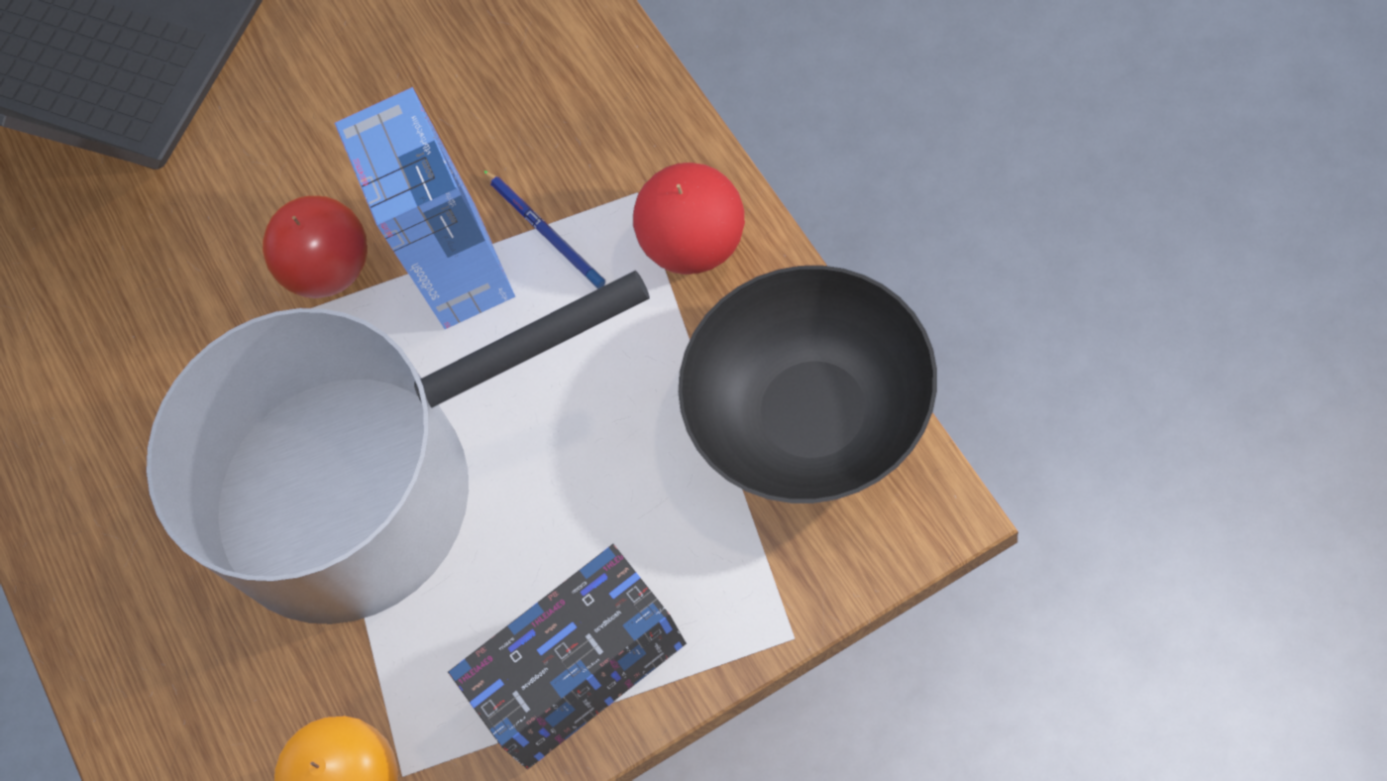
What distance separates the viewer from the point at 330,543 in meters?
1.291

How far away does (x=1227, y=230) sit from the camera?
216.7cm

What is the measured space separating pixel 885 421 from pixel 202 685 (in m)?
0.525

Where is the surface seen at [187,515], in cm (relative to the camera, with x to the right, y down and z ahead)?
(-35.9, 8.9, 125.3)

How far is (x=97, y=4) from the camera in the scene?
4.974ft

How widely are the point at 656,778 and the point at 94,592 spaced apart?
853mm

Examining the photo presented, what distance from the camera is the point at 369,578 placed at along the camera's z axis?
1207 mm

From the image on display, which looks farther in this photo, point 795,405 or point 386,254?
point 386,254

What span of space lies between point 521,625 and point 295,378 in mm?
293

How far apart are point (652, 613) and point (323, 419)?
0.330m

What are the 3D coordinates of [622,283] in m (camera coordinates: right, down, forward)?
(-0.047, -0.071, 1.181)

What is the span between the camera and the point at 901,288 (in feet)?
7.223

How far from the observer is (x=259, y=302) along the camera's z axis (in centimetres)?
138.8

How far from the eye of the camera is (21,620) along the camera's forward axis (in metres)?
1.309

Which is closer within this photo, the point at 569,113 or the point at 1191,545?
the point at 569,113

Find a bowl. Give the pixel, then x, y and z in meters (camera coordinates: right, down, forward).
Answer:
(807, 384), at (0.083, -0.005, 1.286)

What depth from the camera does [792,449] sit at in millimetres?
1267

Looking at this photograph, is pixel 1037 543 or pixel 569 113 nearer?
pixel 569 113
